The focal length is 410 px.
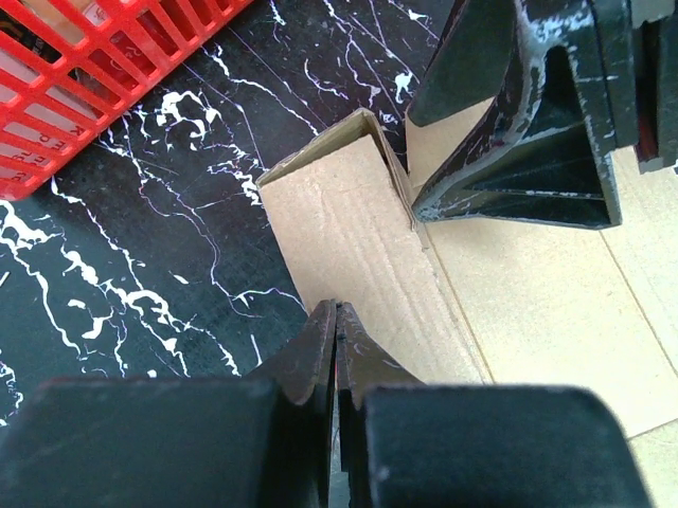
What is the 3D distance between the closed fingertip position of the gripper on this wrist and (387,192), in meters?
0.047

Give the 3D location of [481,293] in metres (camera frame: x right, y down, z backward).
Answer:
(0.079, 0.020, -0.232)

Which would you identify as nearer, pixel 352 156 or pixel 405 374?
pixel 405 374

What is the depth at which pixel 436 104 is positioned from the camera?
0.200 meters

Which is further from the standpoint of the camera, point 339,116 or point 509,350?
point 339,116

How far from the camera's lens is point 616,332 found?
0.727 ft

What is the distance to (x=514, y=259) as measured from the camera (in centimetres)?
23.2

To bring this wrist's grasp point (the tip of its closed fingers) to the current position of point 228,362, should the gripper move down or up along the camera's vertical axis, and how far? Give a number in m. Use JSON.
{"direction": "down", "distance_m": 0.042}

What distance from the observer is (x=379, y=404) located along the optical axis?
1.33 inches

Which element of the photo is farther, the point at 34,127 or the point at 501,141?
the point at 34,127

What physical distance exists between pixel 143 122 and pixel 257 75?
0.269 feet

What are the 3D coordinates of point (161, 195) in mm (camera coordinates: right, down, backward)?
(-114, -40, -263)

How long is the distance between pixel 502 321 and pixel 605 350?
56mm

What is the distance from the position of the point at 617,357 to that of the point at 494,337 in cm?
6.5

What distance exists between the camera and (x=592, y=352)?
0.726ft

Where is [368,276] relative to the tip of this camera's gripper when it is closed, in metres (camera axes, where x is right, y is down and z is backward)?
(0.012, -0.012, -0.001)

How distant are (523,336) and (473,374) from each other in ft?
0.350

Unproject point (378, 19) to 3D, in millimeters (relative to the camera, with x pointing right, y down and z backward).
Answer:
(25, -156, -267)

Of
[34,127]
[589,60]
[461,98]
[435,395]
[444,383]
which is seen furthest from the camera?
[34,127]

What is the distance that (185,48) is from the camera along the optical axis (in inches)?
9.98

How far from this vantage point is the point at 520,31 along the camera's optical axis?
83mm

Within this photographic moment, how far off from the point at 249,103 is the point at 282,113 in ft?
0.077

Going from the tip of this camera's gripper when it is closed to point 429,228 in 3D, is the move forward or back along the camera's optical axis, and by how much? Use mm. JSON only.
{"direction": "forward", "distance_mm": 91}

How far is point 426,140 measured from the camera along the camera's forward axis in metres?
0.249

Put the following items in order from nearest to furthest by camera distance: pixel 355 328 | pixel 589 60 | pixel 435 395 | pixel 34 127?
pixel 435 395 < pixel 589 60 < pixel 355 328 < pixel 34 127

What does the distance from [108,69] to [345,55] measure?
0.140m

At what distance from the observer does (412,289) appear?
5.72 inches
